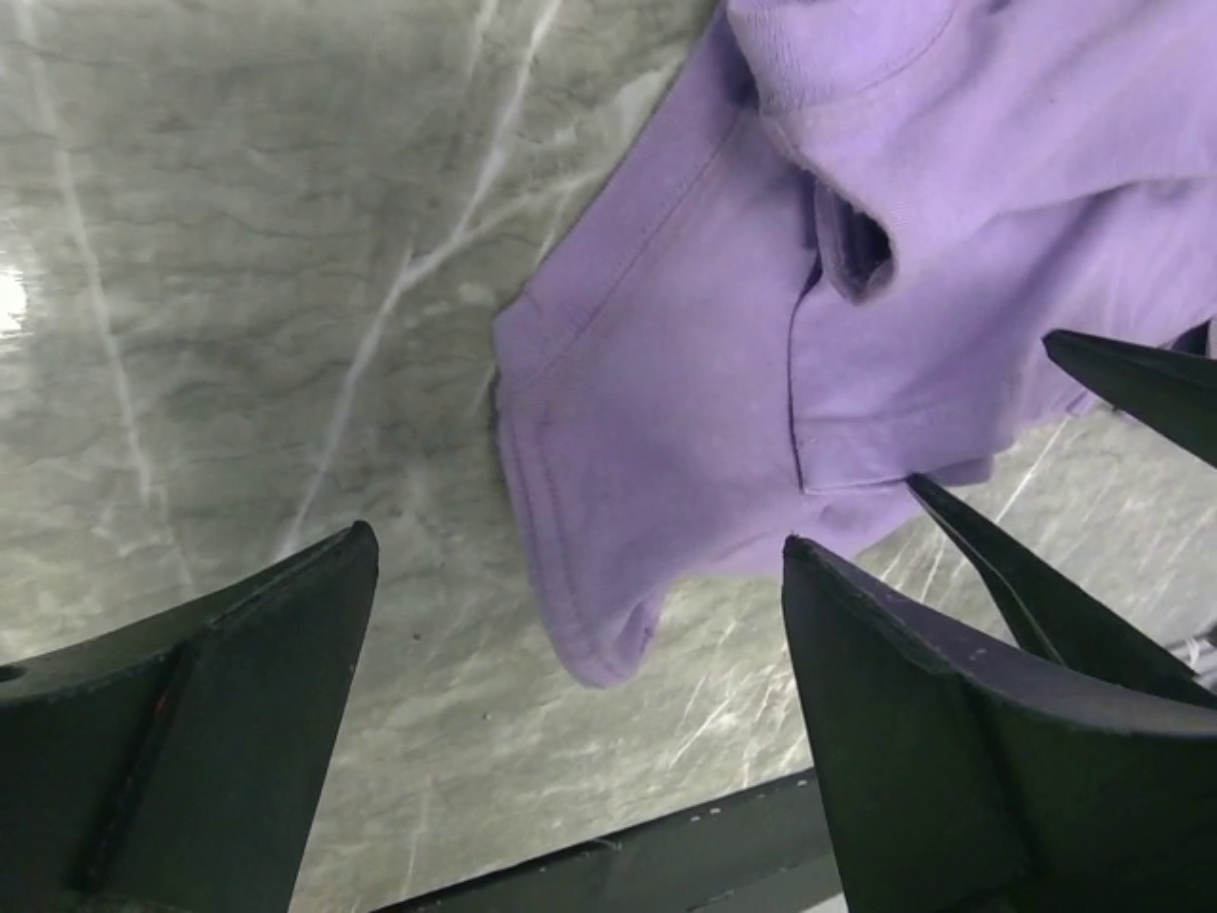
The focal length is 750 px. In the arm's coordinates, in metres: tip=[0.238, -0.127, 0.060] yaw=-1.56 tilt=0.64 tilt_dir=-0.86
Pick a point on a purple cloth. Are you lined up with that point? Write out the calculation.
Purple cloth: pixel (985, 166)
Going straight down, the gripper lands at: (499, 464)
Offset right in the picture ≈ 0.106 m
Offset up in the picture ≈ 0.067 m
Picture right, in the arm's axes = (cos(yaw), sin(yaw)) = (cos(-1.56), sin(-1.56)) = (0.011, -1.000)
Picture up, in the arm's axes = (-sin(yaw), cos(yaw)) = (1.000, 0.011)
Move = offset right × picture right + offset up × picture up = 0.106 × (0.011, -1.000) + 0.067 × (1.000, 0.011) = (0.068, -0.105) m
Goal = tip + move = (0.238, -0.127) + (0.068, -0.105) = (0.306, -0.232) m
Length of the move = √(0.068² + (-0.105)²) = 0.125 m
Lined up (within 0.02 m)? 0.125 ≥ 0.02, so no
